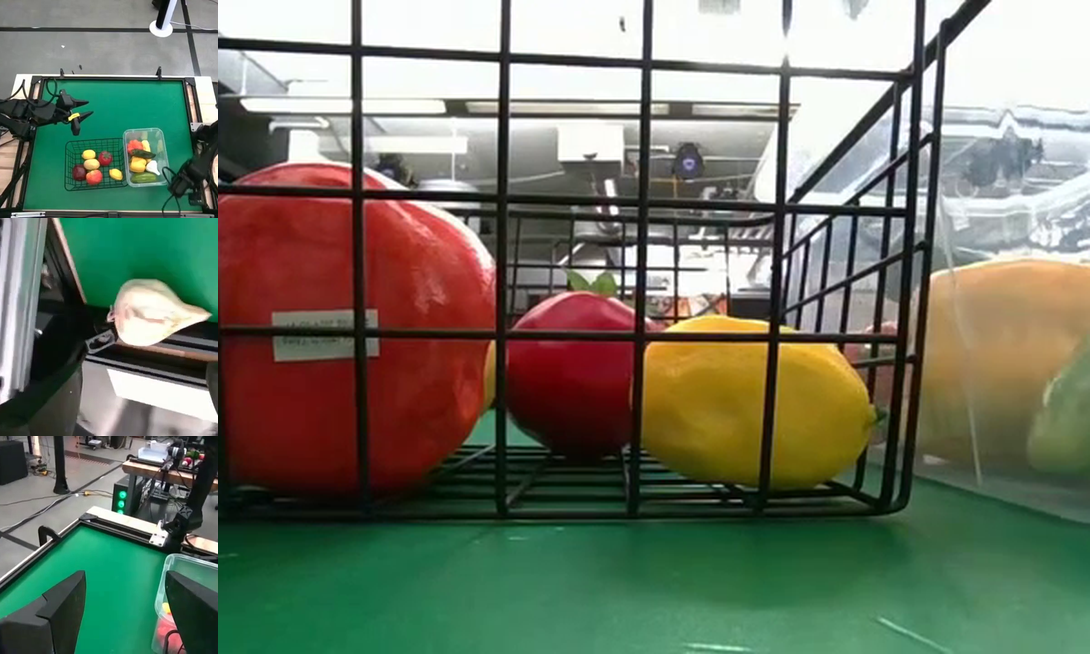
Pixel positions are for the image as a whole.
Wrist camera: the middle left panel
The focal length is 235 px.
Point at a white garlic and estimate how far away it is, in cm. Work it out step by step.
Pixel: (154, 312)
Edge pixels: (137, 346), (173, 290)
Size in pixels = sqrt((173 - 137)**2 + (346 - 290)**2) = 67 px
Real size ~ 4.3 cm
Distance = focal length * real size / size in pixels = 235 * 4.3 / 67 = 15.1 cm
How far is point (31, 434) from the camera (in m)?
0.06
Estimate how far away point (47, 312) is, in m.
0.22
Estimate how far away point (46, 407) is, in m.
0.07
